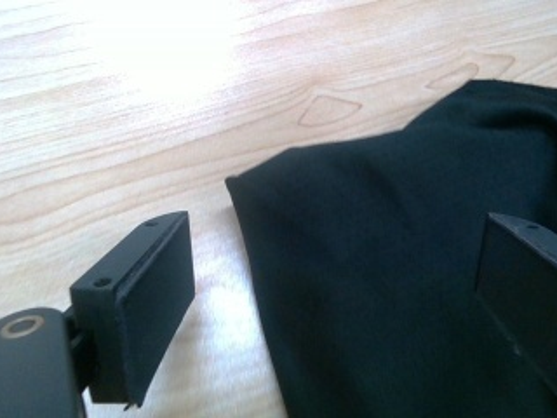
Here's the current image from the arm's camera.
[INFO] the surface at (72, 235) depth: 12.7 cm.
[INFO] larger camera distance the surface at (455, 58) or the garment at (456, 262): The surface at (455, 58).
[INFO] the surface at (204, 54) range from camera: 17.3 cm.
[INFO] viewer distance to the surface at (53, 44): 16.7 cm.
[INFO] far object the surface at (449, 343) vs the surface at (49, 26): The surface at (49, 26).
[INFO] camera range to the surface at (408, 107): 16.8 cm.
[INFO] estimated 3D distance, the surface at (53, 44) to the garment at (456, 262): 18.3 cm.
